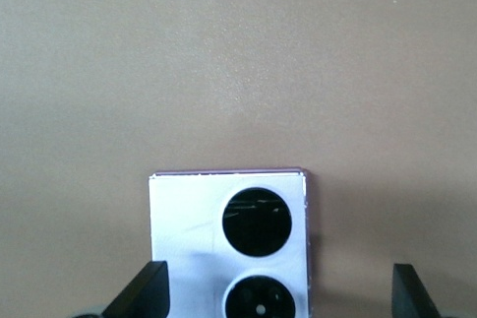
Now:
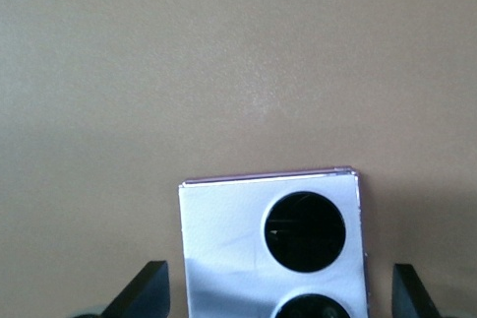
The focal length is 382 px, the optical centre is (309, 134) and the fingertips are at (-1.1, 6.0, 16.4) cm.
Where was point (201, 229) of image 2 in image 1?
[167, 216]
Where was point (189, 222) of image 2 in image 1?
[157, 209]
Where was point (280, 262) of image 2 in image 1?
[235, 247]
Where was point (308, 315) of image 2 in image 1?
[256, 293]
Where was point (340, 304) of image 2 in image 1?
[284, 285]
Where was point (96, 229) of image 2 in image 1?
[74, 211]
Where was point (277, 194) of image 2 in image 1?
[235, 189]
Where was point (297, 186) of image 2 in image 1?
[252, 183]
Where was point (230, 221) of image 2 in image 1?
[193, 210]
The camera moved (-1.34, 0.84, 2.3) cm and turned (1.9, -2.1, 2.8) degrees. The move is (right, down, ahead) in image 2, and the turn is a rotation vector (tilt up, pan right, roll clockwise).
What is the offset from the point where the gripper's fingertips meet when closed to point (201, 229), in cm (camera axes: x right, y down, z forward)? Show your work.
Same point in image 1: (167, 216)
Lens distortion: small
Without the rotation = (167, 216) rotated by (-1.9, 2.1, -2.8) degrees = (186, 235)
Parallax in x = 186 - 201 = -15 px
Pixels from centre = 186 - 309 = -123 px
Depth = (focal length * move right - pixels from centre * move ahead) / parallax = (382 * (-1.34) - (-123) * 2.3) / (-15) = (-511.88 - (-282.9)) / (-15) = -228.98 / (-15) = 15.3 cm
Right of the camera = (x - centre x) * depth / focal length = (201 - 309) * 15.3 / 382 = -4.3 cm
Down from the camera = (y - centre y) * depth / focal length = (229 - 134) * 15.3 / 382 = 3.8 cm
Offset = (right, down, depth) - fingertips = (-4.3, 3.8, 15.3) - (-1.1, 6.0, 16.4) = (-3.2, -2.2, -1.1) cm
If I closed now, would that point be between the fingertips? no
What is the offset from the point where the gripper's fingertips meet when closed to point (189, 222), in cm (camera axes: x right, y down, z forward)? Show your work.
Same point in image 1: (157, 209)
Lens distortion: small
Without the rotation = (157, 209) rotated by (-1.9, 2.1, -2.8) degrees = (176, 228)
Parallax in x = 176 - 189 = -13 px
Pixels from centre = 176 - 309 = -133 px
Depth = (focal length * move right - pixels from centre * move ahead) / parallax = (382 * (-1.34) - (-133) * 2.3) / (-13) = (-511.88 - (-305.9)) / (-13) = -205.98 / (-13) = 15.8 cm
Right of the camera = (x - centre x) * depth / focal length = (189 - 309) * 15.8 / 382 = -5.0 cm
Down from the camera = (y - centre y) * depth / focal length = (222 - 134) * 15.8 / 382 = 3.6 cm
Offset = (right, down, depth) - fingertips = (-5.0, 3.6, 15.8) - (-1.1, 6.0, 16.4) = (-3.9, -2.4, -0.6) cm
If I closed now, would that point be between the fingertips? no
